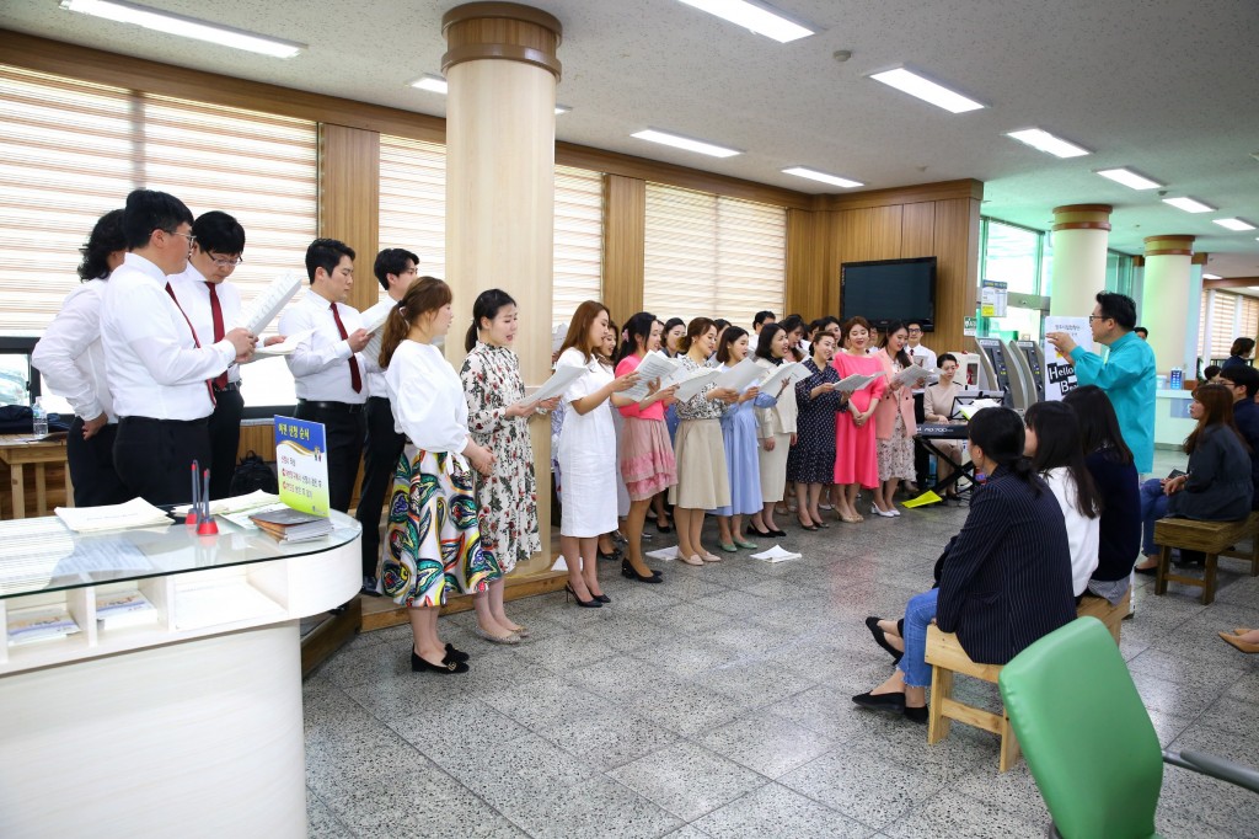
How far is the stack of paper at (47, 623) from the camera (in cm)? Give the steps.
Edge pixels: (7, 635), (78, 625)
Physical size: about 14.8 cm
Apparent size = sqrt((78 - 7)^2 + (635 - 625)^2) = 72 px
Focal length: about 840 px
Depth = focal length * physical size / apparent size = 840 * 14.8 / 72 = 172.7 cm
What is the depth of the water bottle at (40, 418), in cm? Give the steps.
Edge pixels: (38, 397), (41, 438)
Physical size: about 23.9 cm
Apparent size = sqrt((41 - 38)^2 + (438 - 397)^2) = 41 px
Depth = focal length * physical size / apparent size = 840 * 23.9 / 41 = 489.7 cm
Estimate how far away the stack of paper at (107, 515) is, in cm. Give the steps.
Edge pixels: (63, 523), (165, 511)
Physical size: about 26.1 cm
Apparent size = sqrt((165 - 63)^2 + (523 - 511)^2) = 103 px
Depth = focal length * physical size / apparent size = 840 * 26.1 / 103 = 212.9 cm
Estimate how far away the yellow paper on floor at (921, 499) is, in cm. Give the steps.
Edge pixels: (901, 505), (939, 495)
Physical size: about 35.4 cm
Apparent size = sqrt((939 - 901)^2 + (505 - 495)^2) = 39 px
Depth = focal length * physical size / apparent size = 840 * 35.4 / 39 = 762.5 cm
